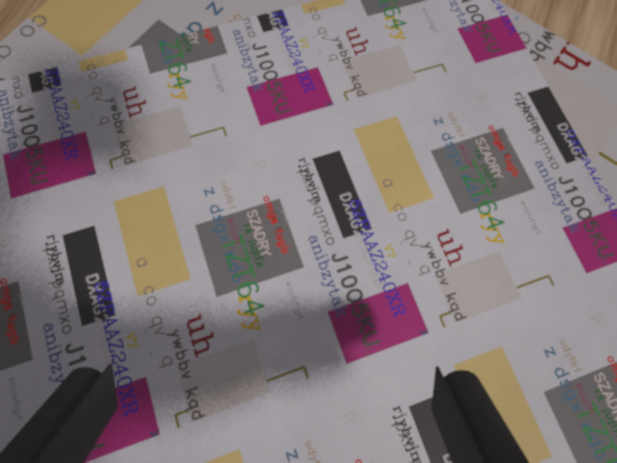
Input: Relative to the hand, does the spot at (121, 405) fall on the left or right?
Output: Left.
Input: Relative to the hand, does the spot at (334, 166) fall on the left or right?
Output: Right.
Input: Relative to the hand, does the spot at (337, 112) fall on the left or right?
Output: Right.
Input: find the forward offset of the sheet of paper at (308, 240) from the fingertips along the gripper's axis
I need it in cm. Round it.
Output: 6 centimetres.
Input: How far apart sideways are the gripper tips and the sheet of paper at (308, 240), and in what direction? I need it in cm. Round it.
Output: 1 centimetre to the right.
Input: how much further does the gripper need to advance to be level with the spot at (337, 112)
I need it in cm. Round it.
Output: 9 centimetres.
